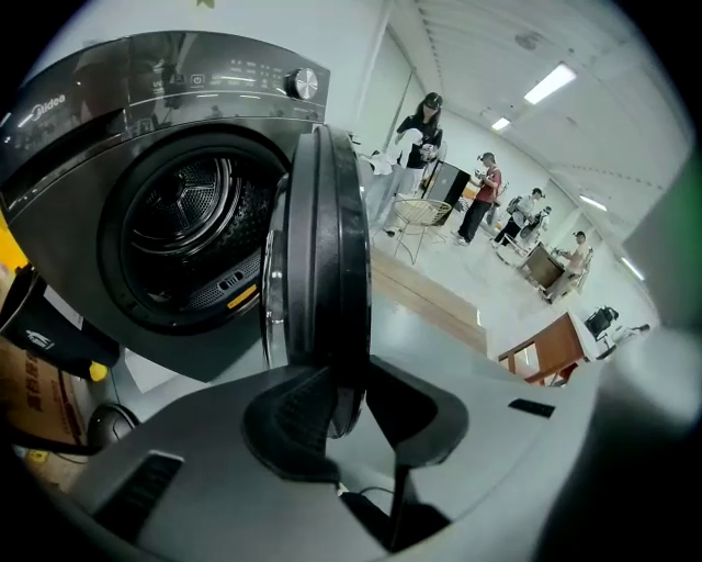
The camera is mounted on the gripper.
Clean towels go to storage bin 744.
What's the depth of the door seen at [324, 251] in this frame in m?
About 0.08 meters
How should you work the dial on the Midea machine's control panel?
Grip its rim lightly and turn gently
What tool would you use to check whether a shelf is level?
A spirit level
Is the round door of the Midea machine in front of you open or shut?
Open
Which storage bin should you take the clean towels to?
You should take them to storage bin 744.
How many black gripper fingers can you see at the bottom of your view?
You can see two black gripper fingers.
